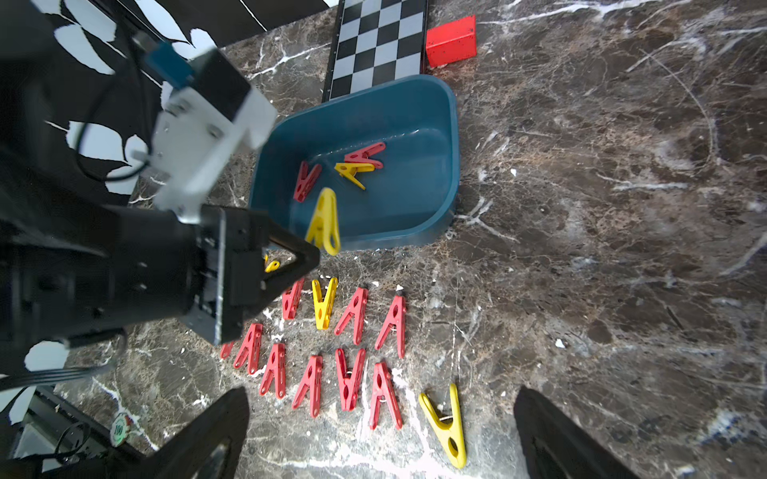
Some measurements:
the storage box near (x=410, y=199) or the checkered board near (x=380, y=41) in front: The storage box.
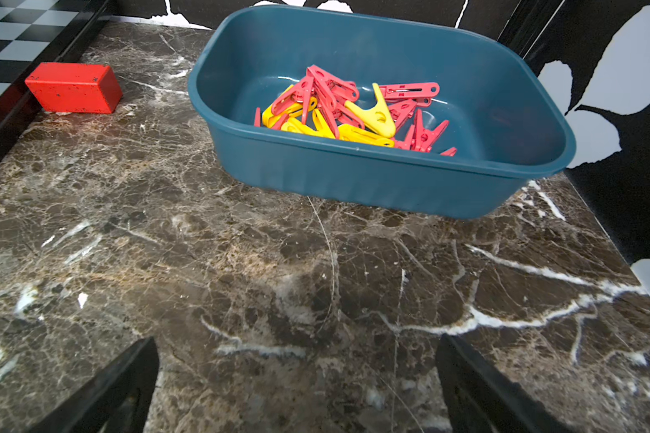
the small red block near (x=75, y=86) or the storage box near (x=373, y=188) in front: The storage box.
